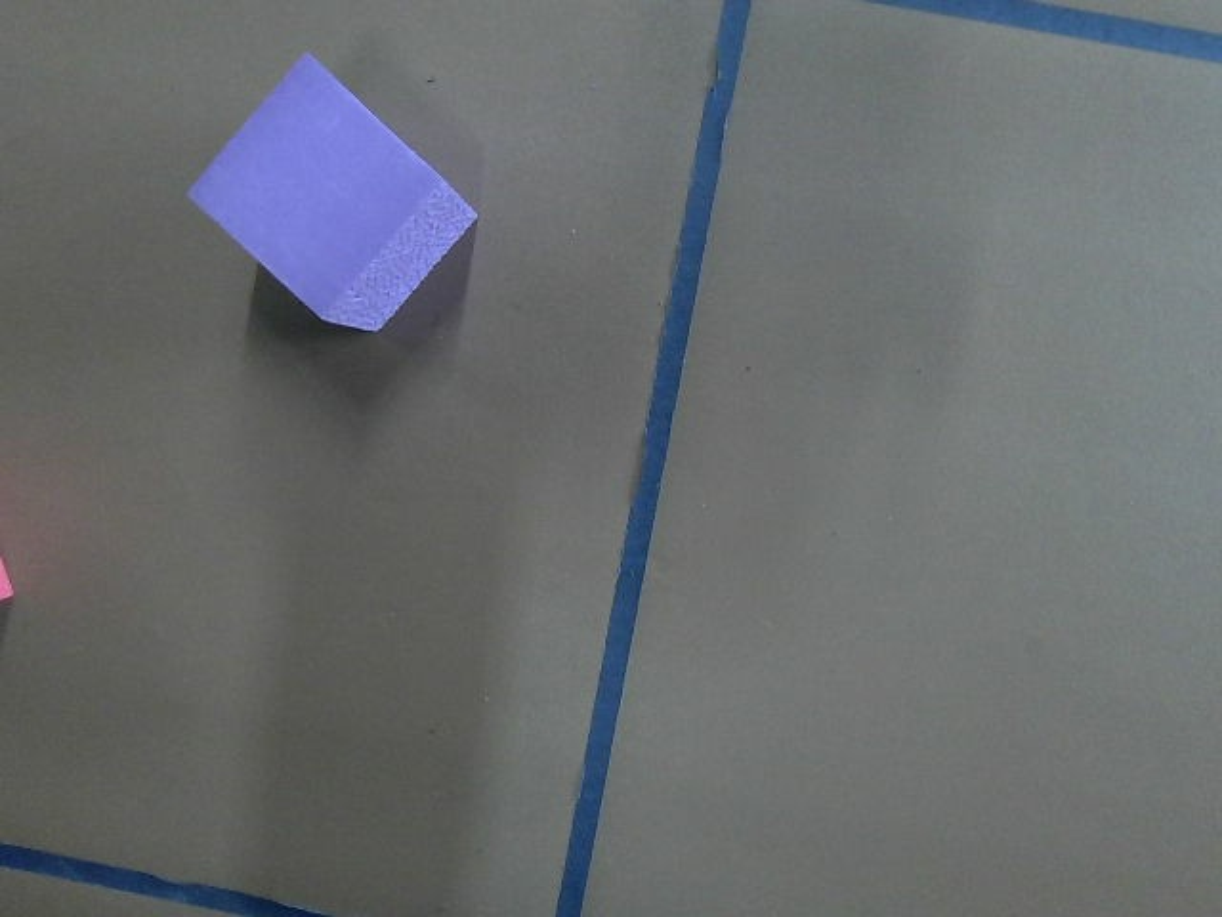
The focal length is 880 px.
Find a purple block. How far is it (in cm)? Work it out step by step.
Location: (329, 182)
Edge pixels: (268, 272), (396, 133)
Size in the image = √((396 − 268)² + (272 − 133)²) = 189 px
Real size ≈ 6.0 cm
Distance = focal length × real size / size in the image = 880 × 6.0 / 189 = 27.9 cm
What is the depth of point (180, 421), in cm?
34.7
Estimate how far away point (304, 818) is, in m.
0.355
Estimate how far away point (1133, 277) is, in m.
0.331
